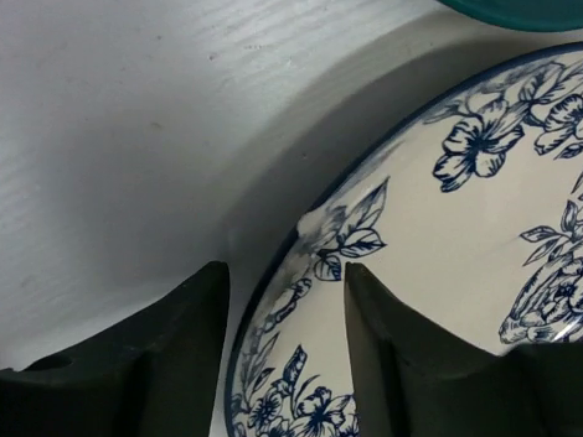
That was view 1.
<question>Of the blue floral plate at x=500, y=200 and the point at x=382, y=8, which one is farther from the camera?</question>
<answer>Looks like the blue floral plate at x=500, y=200.</answer>
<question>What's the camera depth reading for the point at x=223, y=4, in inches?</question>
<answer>The depth is 4.2 inches.</answer>
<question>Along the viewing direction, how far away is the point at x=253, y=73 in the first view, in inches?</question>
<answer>Maybe 4.7 inches.</answer>
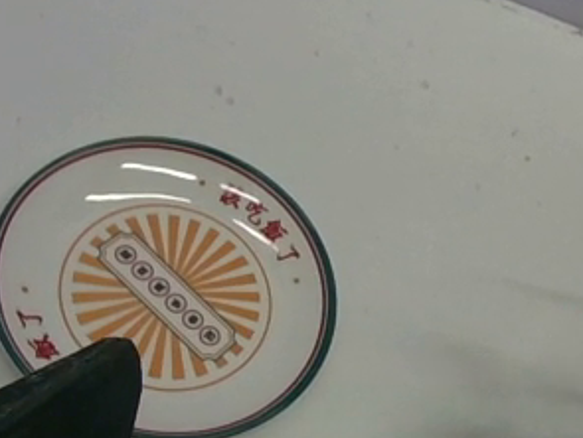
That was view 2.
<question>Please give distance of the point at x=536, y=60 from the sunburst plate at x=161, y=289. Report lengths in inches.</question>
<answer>It's about 17.5 inches.</answer>
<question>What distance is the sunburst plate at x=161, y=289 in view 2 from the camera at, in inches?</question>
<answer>Its depth is about 18.6 inches.</answer>
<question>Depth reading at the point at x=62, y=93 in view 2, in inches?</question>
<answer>20.8 inches.</answer>
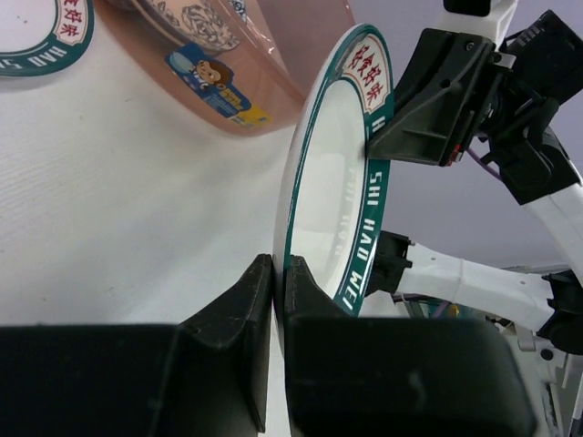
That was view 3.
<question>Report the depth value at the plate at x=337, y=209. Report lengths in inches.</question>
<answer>It's about 10.0 inches away.</answer>
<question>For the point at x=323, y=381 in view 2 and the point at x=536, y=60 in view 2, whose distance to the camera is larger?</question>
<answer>I think the point at x=536, y=60 in view 2.</answer>
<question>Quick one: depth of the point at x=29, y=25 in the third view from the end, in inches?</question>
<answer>Around 3.8 inches.</answer>
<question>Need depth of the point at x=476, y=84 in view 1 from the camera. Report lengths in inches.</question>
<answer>The depth is 5.3 inches.</answer>
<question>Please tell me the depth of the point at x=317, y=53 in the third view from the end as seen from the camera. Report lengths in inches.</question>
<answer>Its depth is about 4.8 inches.</answer>
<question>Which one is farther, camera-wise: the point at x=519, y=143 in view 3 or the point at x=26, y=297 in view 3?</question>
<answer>The point at x=519, y=143 in view 3 is further away.</answer>
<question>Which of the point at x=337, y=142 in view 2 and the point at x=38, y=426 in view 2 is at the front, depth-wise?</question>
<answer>The point at x=38, y=426 in view 2 is closer to the camera.</answer>
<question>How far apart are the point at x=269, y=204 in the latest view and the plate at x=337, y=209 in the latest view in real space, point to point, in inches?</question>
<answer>Best guess: 12.3 inches.</answer>
